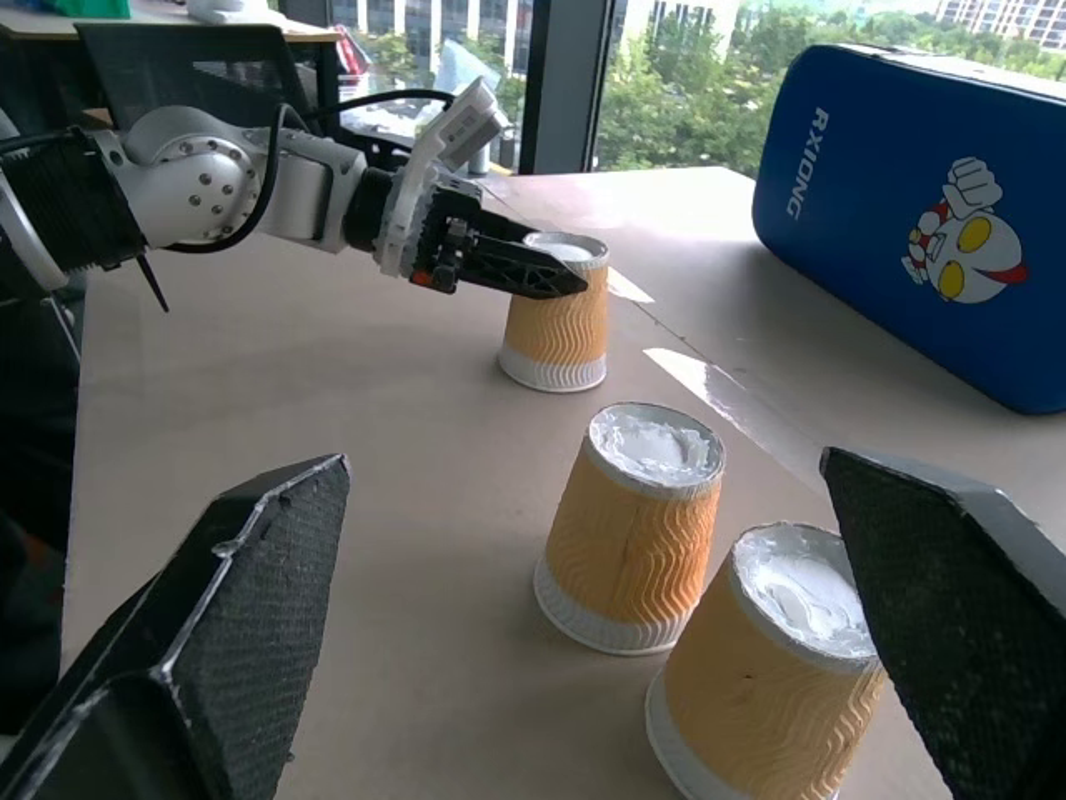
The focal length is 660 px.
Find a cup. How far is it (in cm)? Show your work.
Position in the image: (620, 574)
Endpoints: (594, 648), (679, 413)
Apparent size = sqrt((679 - 594)^2 + (648 - 413)^2) = 250 px
Real size ≈ 10.3 cm
Distance = focal length * real size / apparent size = 660 * 10.3 / 250 = 27.2 cm
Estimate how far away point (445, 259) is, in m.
0.37
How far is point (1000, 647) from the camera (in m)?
0.07
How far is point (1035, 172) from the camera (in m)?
0.41
